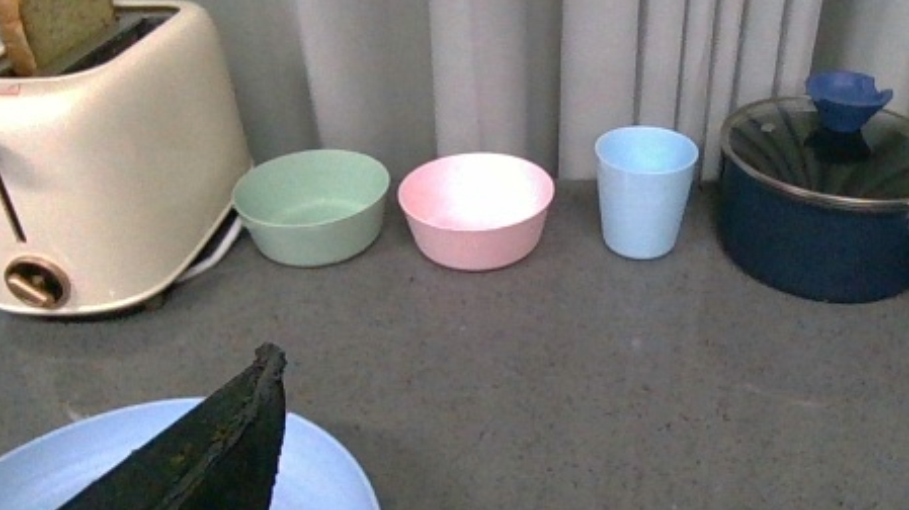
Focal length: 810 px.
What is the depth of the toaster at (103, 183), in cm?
53.1
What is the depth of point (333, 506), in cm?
38.0
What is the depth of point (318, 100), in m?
0.672
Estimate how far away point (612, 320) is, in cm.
55.0
